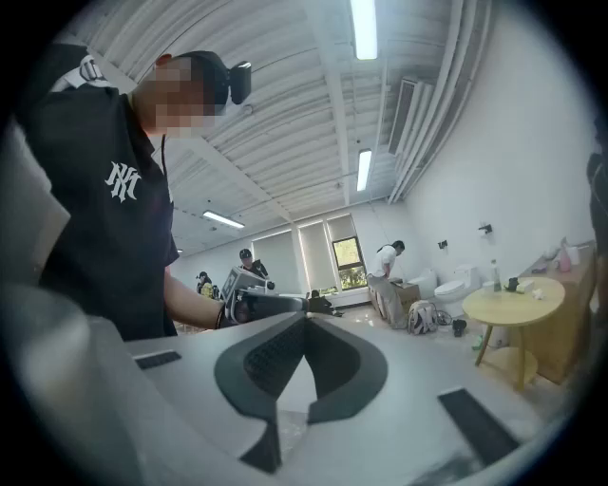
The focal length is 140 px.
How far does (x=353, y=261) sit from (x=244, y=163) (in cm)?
340.8

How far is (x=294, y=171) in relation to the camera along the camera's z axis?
7.785 feet

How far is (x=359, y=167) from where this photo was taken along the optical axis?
6.759 feet

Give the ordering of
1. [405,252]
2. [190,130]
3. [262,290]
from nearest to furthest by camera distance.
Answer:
1. [262,290]
2. [190,130]
3. [405,252]

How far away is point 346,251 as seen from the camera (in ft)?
12.799

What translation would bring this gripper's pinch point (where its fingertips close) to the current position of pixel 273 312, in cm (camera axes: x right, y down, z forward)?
(-3.5, 4.4, 7.2)

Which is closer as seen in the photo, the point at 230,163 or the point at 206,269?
the point at 230,163

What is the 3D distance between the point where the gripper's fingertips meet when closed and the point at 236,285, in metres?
0.156

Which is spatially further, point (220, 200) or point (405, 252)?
point (405, 252)

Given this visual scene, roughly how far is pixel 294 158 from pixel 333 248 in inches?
103.78

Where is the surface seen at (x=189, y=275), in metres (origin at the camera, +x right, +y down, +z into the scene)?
(-4.760, 1.459, 4.950)

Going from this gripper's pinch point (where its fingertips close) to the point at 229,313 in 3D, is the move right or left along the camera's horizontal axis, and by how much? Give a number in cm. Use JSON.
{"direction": "left", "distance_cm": 11.4}

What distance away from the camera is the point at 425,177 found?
2.209 m

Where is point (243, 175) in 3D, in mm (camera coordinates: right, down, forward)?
(-1005, -1086, 2160)

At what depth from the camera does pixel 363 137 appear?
180.6 cm

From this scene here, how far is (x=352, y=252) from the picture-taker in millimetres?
3845

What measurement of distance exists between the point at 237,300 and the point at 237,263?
4.771 metres

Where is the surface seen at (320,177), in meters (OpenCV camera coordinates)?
(0.316, -1.244, 2.665)

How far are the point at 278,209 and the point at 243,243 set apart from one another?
1.958 meters

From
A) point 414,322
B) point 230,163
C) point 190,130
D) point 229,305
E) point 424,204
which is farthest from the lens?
point 424,204

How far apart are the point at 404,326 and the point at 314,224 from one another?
3293mm

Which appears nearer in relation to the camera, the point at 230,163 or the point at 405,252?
the point at 230,163

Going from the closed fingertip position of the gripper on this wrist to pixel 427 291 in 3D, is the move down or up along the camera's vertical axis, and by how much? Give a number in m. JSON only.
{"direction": "down", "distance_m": 0.994}

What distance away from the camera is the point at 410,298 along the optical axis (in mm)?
2097

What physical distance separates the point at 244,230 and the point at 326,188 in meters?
2.943

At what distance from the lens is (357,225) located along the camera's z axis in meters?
3.727

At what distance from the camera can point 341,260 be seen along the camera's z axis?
390.5cm
